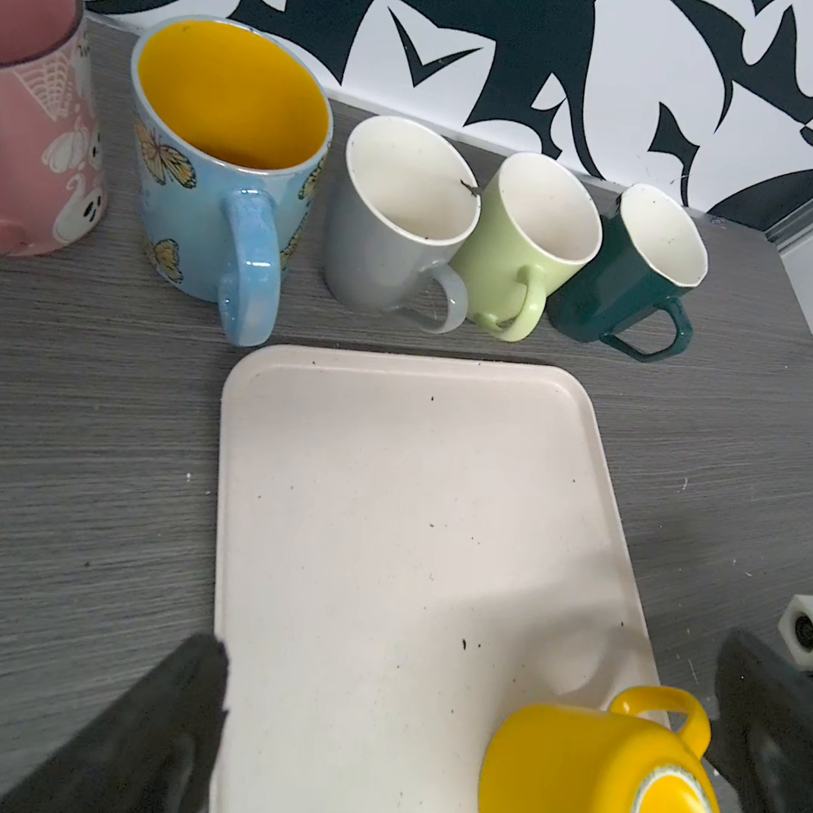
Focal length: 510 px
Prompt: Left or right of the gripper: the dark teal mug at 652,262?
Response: right

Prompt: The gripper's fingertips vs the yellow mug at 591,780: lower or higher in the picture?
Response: higher

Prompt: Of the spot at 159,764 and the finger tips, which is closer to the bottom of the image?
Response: the spot at 159,764

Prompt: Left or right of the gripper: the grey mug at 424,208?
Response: left

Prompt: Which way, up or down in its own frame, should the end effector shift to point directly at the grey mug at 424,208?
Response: up

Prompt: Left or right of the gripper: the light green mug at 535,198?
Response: right

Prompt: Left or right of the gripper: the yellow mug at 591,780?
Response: right

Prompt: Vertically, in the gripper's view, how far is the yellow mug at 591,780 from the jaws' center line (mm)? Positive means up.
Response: -170

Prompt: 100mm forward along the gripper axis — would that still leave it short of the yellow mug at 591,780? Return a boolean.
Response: false

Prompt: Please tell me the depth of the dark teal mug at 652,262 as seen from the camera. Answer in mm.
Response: 376

